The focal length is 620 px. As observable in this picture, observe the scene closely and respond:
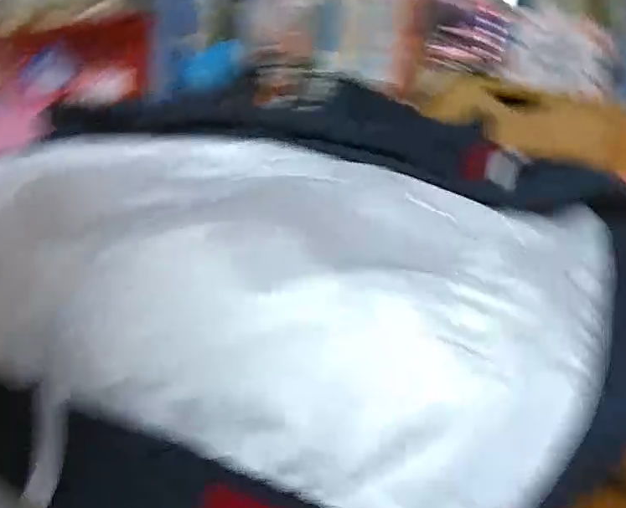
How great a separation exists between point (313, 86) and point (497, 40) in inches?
10.01

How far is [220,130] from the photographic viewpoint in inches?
20.38

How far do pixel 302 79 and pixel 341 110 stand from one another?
0.173 metres

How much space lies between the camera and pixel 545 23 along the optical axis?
0.735 metres

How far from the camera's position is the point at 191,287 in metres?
0.235

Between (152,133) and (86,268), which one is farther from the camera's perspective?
(152,133)

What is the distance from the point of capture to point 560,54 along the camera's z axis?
2.219 feet

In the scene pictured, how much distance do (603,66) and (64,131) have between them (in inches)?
23.10

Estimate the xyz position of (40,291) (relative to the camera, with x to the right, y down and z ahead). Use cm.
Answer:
(-11.4, 1.2, 24.7)

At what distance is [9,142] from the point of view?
586 mm

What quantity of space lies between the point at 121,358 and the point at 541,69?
0.630 meters

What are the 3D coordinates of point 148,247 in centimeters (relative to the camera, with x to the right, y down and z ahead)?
(-6.7, -0.4, 25.3)

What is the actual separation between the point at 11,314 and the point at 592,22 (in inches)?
29.13

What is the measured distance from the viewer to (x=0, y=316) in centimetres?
24.6

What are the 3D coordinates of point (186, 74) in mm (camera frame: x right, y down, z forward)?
(-170, -245, 816)

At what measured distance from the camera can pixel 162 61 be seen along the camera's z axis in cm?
84.7

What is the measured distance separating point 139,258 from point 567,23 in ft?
2.242

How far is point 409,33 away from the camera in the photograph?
0.748 meters

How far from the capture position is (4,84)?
940 millimetres
